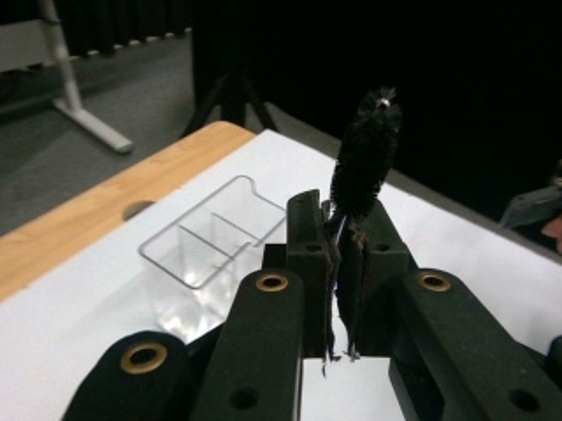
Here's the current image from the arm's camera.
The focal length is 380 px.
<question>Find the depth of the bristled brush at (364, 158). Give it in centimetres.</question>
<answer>7.9 centimetres</answer>
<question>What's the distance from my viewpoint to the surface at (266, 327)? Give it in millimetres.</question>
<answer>61 millimetres</answer>
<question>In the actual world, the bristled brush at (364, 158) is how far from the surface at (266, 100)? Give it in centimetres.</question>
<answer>156.1 centimetres</answer>
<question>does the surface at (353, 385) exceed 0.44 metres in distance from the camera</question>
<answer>no</answer>
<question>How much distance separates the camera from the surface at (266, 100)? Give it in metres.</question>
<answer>1.574 metres</answer>
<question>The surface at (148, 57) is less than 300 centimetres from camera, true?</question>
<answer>yes</answer>
